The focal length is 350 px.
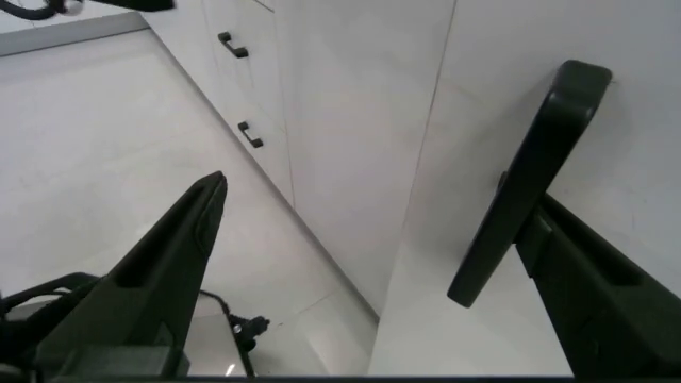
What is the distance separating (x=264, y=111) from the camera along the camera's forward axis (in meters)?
0.70

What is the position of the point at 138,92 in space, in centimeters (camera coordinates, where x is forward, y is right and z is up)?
(125.2, -71.8, 37.0)

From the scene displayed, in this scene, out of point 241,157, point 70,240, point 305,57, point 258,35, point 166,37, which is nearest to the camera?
point 305,57

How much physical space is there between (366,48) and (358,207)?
0.23 m

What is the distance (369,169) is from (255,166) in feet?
2.18

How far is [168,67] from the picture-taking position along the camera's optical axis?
135.2cm

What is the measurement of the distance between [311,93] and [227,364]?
383 millimetres

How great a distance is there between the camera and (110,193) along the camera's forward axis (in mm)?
946

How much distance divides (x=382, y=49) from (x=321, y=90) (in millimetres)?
149

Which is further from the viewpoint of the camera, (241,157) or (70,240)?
(241,157)

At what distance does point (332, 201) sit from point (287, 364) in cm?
34.5

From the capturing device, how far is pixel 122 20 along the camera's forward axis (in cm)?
151.2

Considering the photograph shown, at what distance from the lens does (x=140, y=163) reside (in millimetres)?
1022

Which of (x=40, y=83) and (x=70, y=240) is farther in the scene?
(x=40, y=83)

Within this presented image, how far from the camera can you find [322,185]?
585mm

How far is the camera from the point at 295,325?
0.73 metres

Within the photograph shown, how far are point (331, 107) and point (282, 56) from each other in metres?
0.14

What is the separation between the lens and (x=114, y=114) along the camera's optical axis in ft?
3.85

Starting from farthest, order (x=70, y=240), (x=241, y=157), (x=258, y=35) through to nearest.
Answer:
(x=241, y=157) → (x=70, y=240) → (x=258, y=35)

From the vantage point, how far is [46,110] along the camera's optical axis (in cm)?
120.3

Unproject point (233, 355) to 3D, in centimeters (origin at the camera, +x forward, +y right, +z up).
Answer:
(47.1, -14.0, -22.0)

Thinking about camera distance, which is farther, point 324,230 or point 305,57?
point 324,230

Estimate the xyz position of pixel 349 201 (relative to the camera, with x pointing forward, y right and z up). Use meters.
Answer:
(0.521, 0.018, -0.012)
